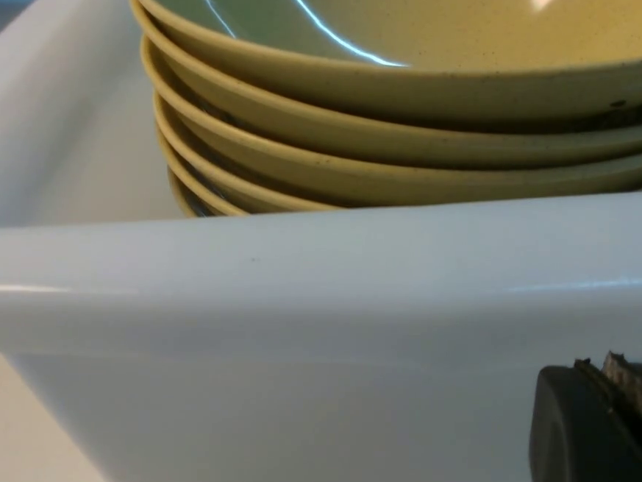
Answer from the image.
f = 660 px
> The surface at (x=215, y=162) — depth? Tell me briefly.
Close to 20.5cm.
> What's the distance from my viewpoint to the surface at (x=235, y=131)? Tell me briefly.
Maybe 18.7cm.
> How far does the surface at (x=215, y=162) sit from the surface at (x=234, y=338)? Tell me briefly.
Roughly 9.5cm in a straight line.
> What's the z-distance of the surface at (x=316, y=474) from the camera? Tell me briefly.
Somewhere near 19.4cm.
> Depth reading at the surface at (x=234, y=338)? Tell me briefly.
12.1cm from the camera.
> Which of the surface at (x=210, y=250) and the surface at (x=247, y=59) is at the greater distance from the camera? Tell me briefly.
Looks like the surface at (x=247, y=59).
> Distance from the surface at (x=210, y=250) to the surface at (x=325, y=121)? Tell me briefly.
Around 5.5cm, point to point.
> Camera distance of the surface at (x=325, y=121)? Tell me briefly.
About 16.7cm.
